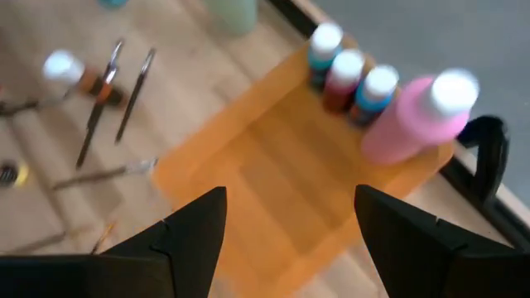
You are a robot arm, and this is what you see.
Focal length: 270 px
To be level with the tall pink bottle at <424, 119>, the gripper must still advance 8.4 cm.
The vertical component of the tall pink bottle at <424, 119>'s offset from the gripper axis, in the wrist image, is 1.0 cm up.
Lining my fingers up with the tall pink bottle at <424, 119> takes a sideways move of 9.4 cm to the right.
